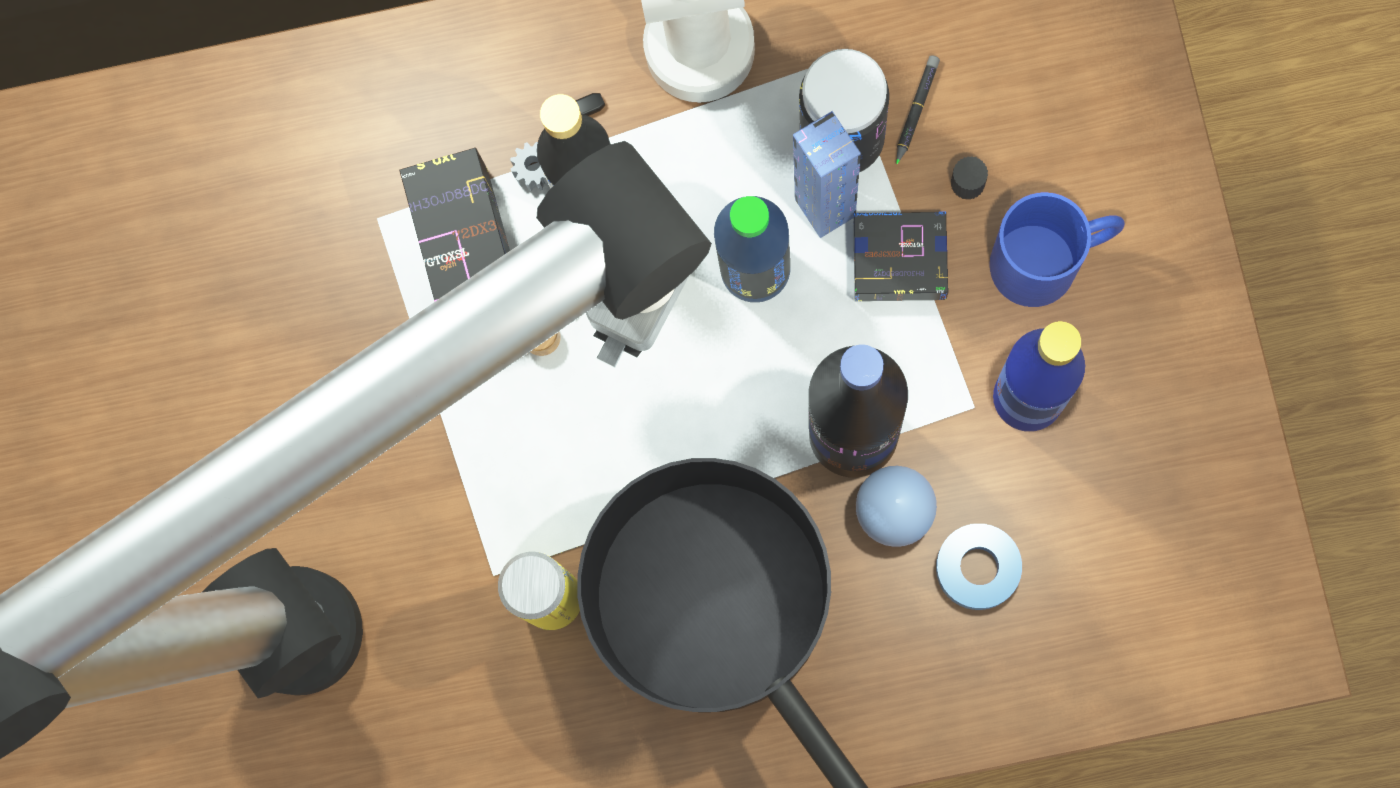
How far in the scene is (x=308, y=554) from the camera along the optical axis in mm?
1773

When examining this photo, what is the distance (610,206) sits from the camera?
1351mm

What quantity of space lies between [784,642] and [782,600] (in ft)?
0.115

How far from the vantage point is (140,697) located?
1758 millimetres

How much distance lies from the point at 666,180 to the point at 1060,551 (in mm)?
464

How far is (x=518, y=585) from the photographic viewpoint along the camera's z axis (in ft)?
5.326

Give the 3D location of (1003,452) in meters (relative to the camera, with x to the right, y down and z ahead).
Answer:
(0.256, 0.049, 1.757)

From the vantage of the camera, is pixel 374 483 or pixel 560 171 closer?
pixel 560 171

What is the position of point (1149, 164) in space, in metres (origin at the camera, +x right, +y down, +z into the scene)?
(0.387, -0.198, 1.794)

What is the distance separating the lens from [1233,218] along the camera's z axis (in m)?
2.554

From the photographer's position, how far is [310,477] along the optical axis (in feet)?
4.251

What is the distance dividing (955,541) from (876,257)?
24.8 centimetres

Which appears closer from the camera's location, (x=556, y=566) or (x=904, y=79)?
(x=556, y=566)

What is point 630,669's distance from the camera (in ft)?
5.691

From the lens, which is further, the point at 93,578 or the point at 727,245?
the point at 727,245

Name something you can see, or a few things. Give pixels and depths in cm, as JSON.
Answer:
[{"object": "mug", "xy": [1044, 247], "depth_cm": 178.2}, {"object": "can", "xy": [539, 590], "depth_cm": 162.2}]

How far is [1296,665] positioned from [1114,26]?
569mm

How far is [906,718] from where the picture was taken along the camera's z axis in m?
1.721
